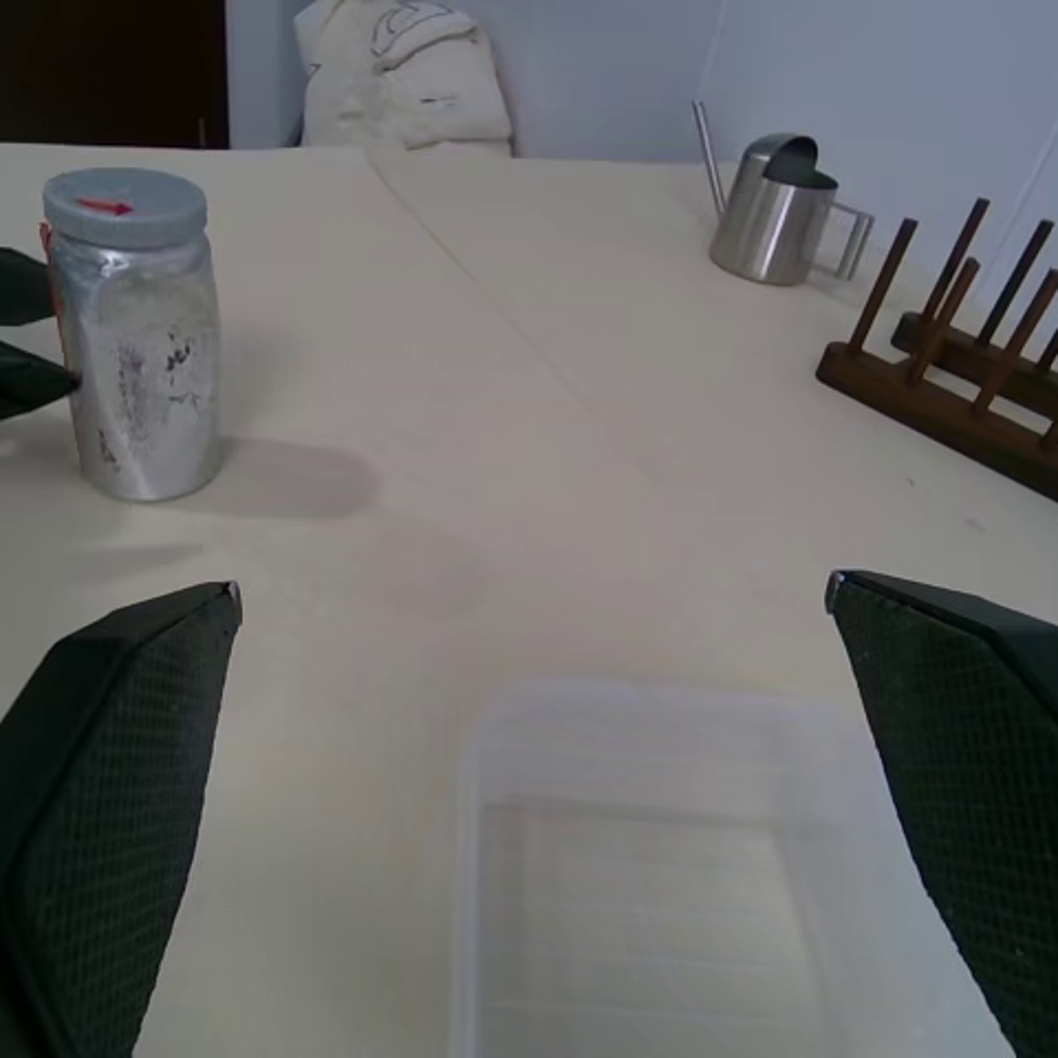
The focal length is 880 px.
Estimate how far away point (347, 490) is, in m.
0.353
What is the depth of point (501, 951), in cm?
21.1
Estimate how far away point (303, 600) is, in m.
0.299
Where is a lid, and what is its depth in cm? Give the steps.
Position in the image: (106, 208)
Edges: (45, 208), (206, 208)
Span in the image = 206 − 45 = 161 px
Real span ≈ 4.8 cm
Depth = focal length × real span / span in the image = 880 × 4.8 / 161 = 26.2 cm
